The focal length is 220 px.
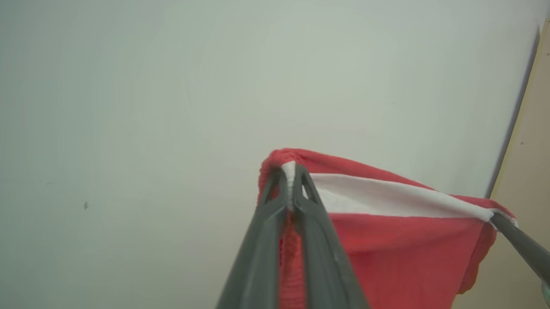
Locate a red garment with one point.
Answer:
(398, 250)

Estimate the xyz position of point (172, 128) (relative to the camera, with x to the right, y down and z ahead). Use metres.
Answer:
(-0.130, -0.033, 0.278)

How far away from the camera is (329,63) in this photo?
47.5 cm

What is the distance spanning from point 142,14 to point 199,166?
19.6cm

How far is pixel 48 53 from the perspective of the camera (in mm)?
208

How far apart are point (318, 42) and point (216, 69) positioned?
0.856 feet

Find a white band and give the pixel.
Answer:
(379, 198)

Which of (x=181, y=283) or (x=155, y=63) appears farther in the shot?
(x=181, y=283)

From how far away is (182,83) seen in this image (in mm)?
276

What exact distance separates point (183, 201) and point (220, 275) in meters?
0.14

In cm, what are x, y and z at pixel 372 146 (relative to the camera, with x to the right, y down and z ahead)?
(26.1, -2.1, 58.4)

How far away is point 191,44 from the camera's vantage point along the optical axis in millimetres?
275

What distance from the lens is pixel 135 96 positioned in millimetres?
253

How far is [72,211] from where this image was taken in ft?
0.78

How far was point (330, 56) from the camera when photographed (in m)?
0.47

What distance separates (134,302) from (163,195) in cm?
14.7

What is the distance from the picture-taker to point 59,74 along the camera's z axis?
21.4 cm

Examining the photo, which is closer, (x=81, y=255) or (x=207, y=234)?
(x=81, y=255)

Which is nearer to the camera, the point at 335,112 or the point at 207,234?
the point at 207,234
